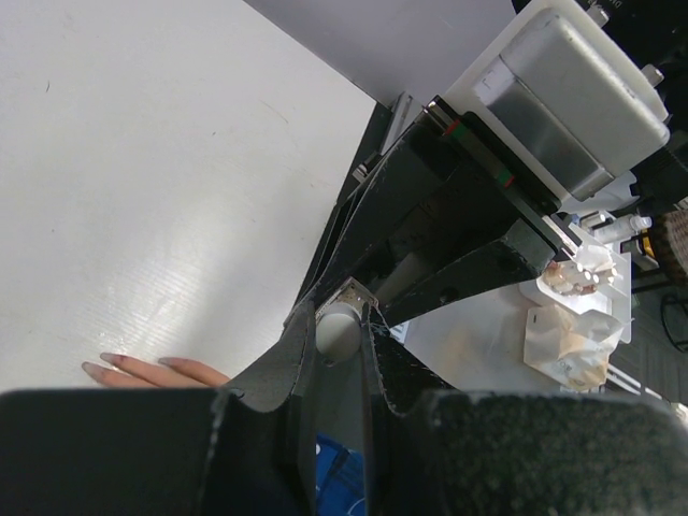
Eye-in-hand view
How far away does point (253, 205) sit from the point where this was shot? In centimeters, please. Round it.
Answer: About 52 cm from the camera.
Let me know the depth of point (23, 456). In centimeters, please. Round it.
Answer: I'd estimate 3 cm.
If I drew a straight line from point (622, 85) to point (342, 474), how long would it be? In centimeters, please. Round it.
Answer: It's about 43 cm.
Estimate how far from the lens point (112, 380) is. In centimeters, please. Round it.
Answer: Somewhere near 39 cm.
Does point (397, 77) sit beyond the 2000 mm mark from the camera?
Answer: nope
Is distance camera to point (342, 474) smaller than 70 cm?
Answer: yep
